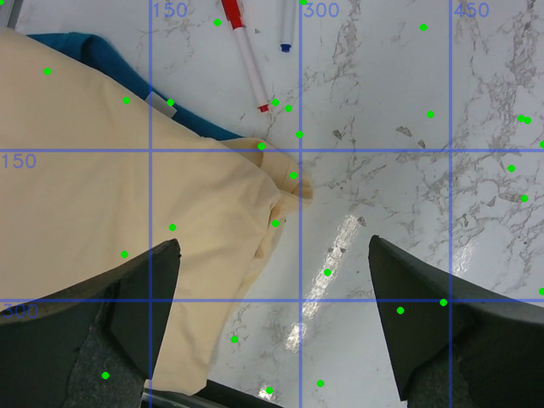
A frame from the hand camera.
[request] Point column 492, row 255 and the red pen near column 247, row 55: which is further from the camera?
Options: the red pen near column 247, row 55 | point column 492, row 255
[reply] point column 492, row 255
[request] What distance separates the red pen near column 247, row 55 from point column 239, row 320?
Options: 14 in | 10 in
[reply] 10 in
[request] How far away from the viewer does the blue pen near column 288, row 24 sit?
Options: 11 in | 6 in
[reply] 11 in
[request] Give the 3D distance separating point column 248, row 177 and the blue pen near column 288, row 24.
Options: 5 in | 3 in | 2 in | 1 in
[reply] 5 in
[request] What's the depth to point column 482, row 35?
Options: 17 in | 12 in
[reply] 12 in
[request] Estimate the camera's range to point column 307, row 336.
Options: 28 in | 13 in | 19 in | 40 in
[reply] 13 in
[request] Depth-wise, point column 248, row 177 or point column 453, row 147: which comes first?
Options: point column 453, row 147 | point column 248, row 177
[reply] point column 248, row 177
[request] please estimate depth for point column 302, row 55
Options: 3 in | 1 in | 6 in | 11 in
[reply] 11 in
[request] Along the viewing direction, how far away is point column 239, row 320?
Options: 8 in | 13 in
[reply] 13 in
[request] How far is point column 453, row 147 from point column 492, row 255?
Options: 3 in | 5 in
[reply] 5 in
